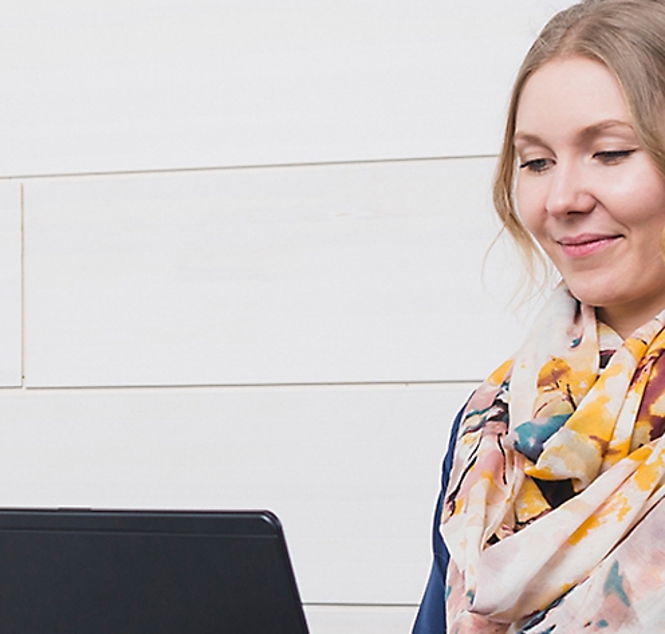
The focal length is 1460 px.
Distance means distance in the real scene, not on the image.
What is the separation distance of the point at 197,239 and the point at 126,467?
0.33m

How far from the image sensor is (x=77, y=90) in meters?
2.09

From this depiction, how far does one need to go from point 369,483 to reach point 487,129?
1.61 feet

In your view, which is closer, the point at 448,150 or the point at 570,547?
the point at 570,547

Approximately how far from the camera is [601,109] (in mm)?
1452

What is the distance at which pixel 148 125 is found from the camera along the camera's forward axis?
6.74 ft

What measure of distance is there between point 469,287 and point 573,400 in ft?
1.53

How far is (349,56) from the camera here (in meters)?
1.99

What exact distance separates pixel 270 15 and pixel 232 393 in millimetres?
512

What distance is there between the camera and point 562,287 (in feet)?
5.29

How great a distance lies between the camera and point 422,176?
6.41 ft

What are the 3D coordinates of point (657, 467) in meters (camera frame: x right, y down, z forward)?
(0.30, 0.14, 1.33)

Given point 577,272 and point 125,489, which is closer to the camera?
point 577,272

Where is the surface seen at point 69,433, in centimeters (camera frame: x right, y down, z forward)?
(-37, 16, 205)

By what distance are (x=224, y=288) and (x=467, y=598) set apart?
0.74 meters

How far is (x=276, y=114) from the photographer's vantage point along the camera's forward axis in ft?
6.58

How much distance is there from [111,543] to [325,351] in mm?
1051

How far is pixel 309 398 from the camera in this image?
1.97 metres

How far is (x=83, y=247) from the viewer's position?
6.78 ft

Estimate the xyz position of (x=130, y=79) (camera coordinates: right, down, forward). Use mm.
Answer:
(-277, -326, 2066)

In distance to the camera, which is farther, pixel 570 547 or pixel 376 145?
pixel 376 145
